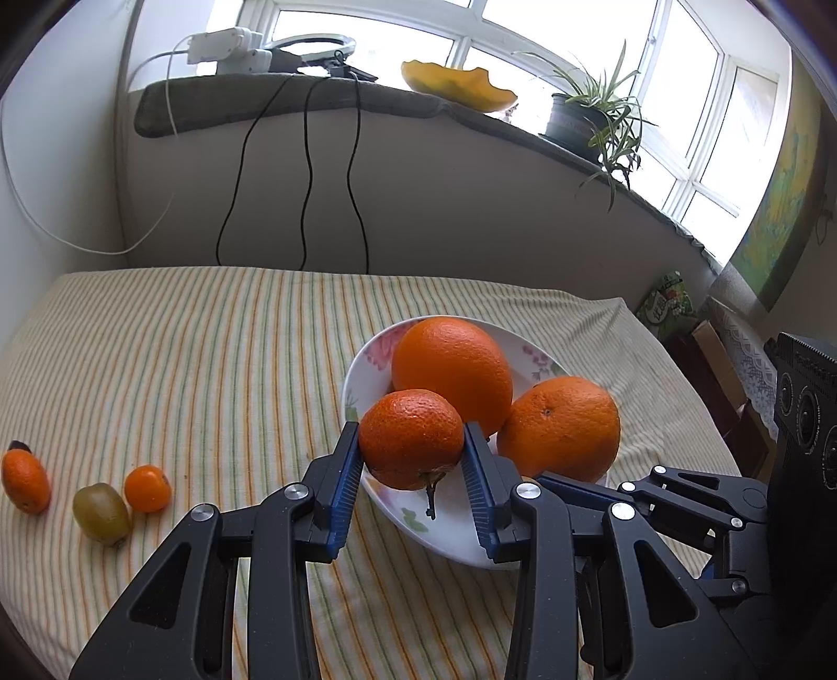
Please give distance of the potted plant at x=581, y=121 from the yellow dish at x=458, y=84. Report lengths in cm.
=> 26.4 cm.
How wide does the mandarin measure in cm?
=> 3.4 cm.
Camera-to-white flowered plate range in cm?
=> 13.5 cm.
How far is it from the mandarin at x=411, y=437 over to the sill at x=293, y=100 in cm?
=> 40.4 cm.
